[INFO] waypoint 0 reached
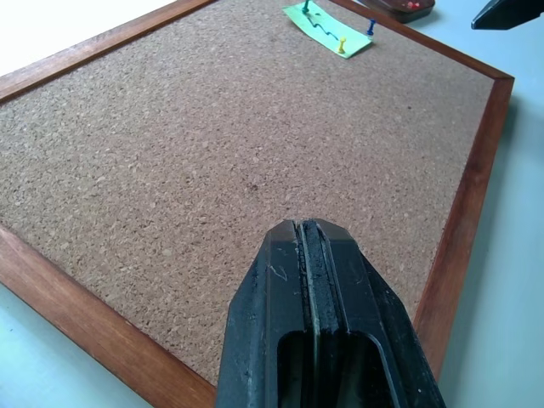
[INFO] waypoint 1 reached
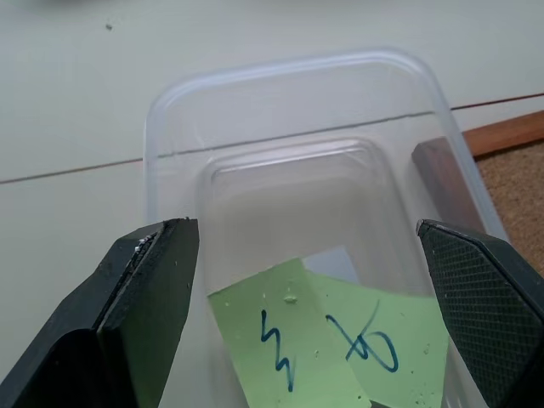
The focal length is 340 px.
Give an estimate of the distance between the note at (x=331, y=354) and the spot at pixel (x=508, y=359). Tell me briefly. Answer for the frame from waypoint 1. It comes to 3.1 inches.
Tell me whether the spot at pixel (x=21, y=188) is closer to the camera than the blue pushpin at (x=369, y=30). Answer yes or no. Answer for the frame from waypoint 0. yes
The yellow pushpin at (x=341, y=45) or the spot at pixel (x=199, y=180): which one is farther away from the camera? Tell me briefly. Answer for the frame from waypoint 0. My answer is the yellow pushpin at (x=341, y=45).
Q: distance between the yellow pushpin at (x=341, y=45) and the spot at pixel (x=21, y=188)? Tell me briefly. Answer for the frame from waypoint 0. Roughly 10.6 inches in a straight line.
